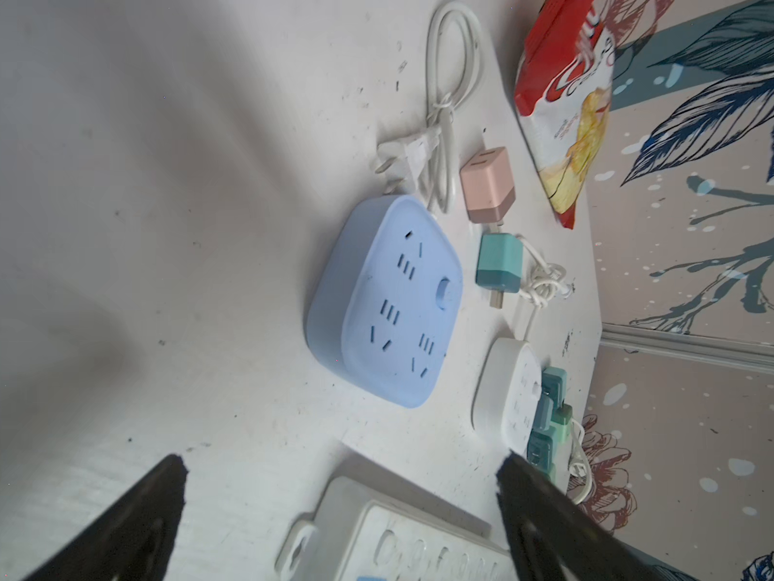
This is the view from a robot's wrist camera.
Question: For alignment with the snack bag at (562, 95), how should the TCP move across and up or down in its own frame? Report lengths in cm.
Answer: 23.0 cm right / 9.8 cm up

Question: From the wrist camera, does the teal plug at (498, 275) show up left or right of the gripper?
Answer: Right

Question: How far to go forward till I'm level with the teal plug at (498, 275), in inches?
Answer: 7.7 in

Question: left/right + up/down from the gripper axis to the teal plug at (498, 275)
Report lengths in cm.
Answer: 14.2 cm right / 3.4 cm down

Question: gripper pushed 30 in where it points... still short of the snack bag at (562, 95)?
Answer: No

